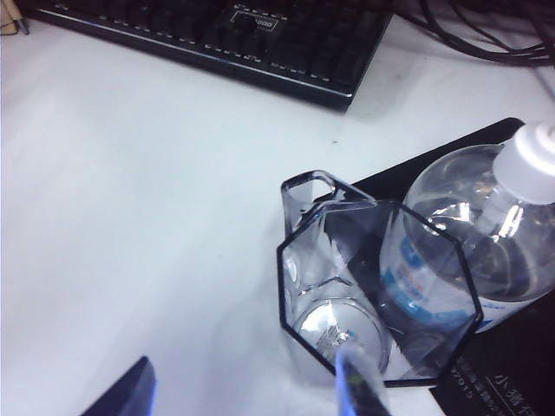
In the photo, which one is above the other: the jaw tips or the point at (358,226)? In the photo, the point at (358,226) is above the jaw tips.
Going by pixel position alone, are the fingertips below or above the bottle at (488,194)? The fingertips appear below the bottle at (488,194) in the photo.
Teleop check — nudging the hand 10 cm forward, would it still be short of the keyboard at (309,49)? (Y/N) Y
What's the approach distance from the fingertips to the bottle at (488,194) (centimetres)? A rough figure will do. In the gripper's forward direction, the gap from the tips to the bottle at (488,194) measures 10 cm.
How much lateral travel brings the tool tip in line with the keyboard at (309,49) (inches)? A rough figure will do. Laterally, the keyboard at (309,49) lies away from the gripper tips by 1 in to the right.
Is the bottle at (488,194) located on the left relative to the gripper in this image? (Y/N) N
